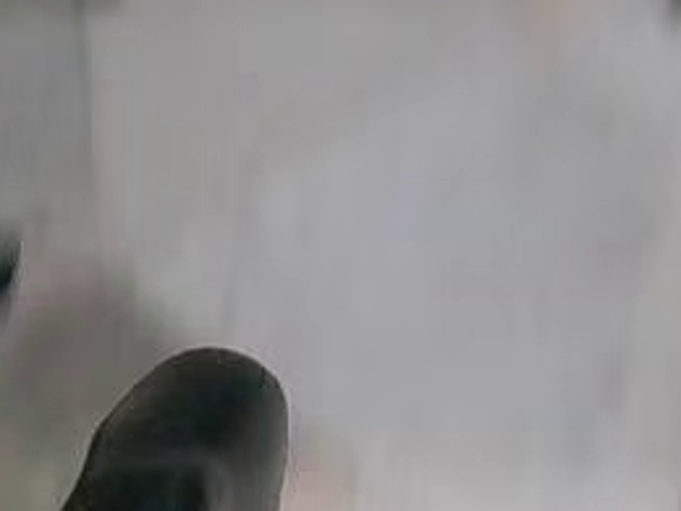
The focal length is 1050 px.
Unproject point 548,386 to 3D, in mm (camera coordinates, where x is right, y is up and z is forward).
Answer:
(126, -79, 623)

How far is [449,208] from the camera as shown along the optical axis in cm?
70.4

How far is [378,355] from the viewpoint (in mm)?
646

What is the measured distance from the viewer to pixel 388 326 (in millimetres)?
652

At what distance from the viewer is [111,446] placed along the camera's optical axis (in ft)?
0.261

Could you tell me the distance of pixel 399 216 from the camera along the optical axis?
0.697 meters

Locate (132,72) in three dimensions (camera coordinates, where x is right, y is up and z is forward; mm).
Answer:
(-147, 129, 791)

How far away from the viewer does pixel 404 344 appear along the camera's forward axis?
2.120ft

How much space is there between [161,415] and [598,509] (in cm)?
55.2

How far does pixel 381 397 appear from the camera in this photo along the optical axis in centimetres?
63.6

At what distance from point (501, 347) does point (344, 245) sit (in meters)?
0.122

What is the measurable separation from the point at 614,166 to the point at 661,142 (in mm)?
37

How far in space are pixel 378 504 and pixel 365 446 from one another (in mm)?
36

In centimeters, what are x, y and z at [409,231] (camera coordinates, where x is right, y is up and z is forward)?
(4.6, 1.4, 68.8)

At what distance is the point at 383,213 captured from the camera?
2.292ft

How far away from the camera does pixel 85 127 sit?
765 mm
